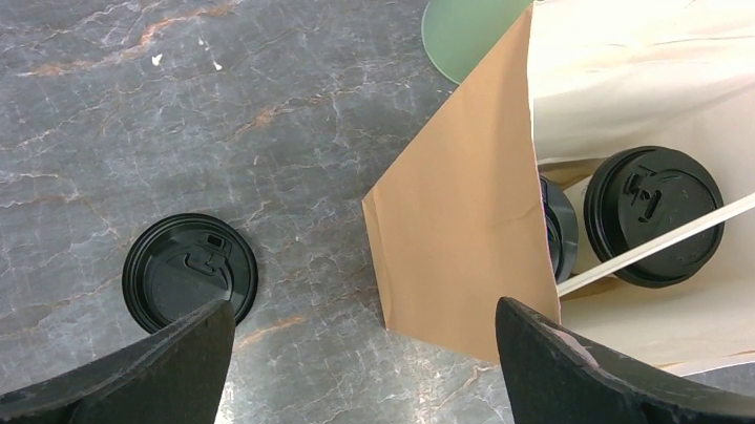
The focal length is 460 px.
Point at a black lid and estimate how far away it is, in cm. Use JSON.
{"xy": [189, 268], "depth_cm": 32.8}
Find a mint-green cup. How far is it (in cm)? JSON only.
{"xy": [464, 23], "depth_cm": 39.4}
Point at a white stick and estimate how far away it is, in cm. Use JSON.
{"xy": [637, 256], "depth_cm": 22.5}
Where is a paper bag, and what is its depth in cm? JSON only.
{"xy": [674, 73], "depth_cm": 20.6}
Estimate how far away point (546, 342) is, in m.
0.106
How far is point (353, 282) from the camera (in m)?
0.376
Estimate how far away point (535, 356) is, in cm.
11.3
